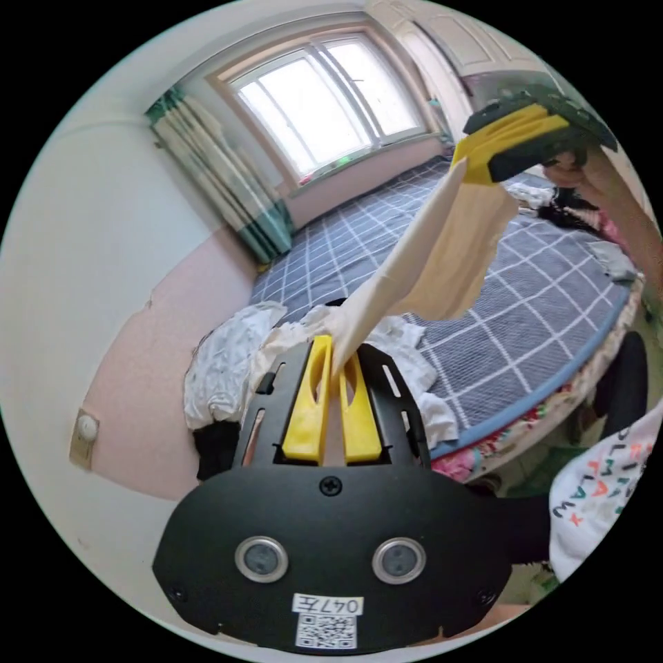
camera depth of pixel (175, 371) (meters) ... 0.67
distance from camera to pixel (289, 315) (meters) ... 0.96
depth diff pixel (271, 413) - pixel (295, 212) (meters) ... -1.58
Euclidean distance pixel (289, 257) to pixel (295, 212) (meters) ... 0.58
